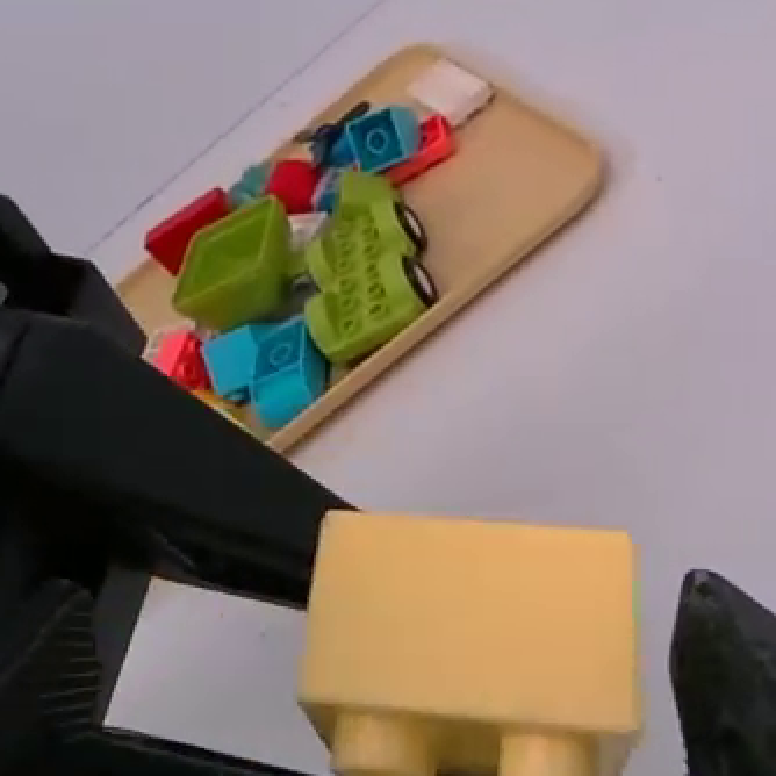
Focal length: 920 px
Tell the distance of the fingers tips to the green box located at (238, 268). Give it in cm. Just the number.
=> 41.4
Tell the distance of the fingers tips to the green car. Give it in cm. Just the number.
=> 35.6
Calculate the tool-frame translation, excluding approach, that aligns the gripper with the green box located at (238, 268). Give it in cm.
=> left by 7.7 / down by 13.3
